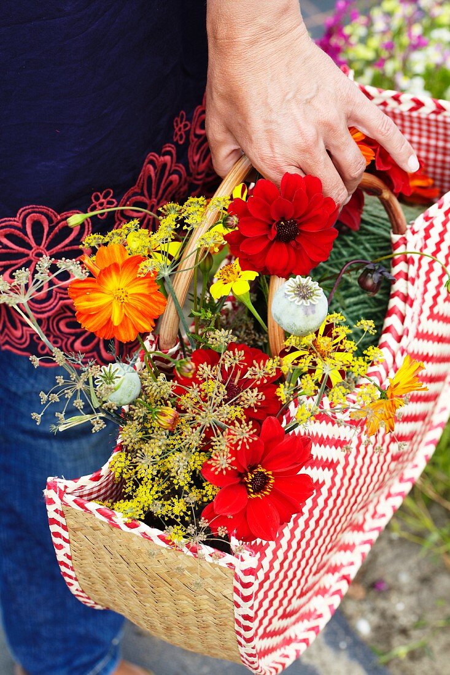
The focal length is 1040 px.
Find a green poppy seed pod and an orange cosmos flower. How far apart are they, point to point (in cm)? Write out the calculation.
Green poppy seed pod: pixel (299, 305), depth ≈ 66.3 cm
Orange cosmos flower: pixel (116, 296), depth ≈ 66.3 cm
Difference across the image ≈ 11.7 cm
Depth difference = 66.3 - 66.3 = 0.0 cm
Straight-line distance = √(difference across the image² + depth difference²) = √(11.7² + 0.0²) = 11.7 cm
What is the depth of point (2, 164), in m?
0.785
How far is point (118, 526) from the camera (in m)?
0.698
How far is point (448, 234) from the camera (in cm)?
85.1
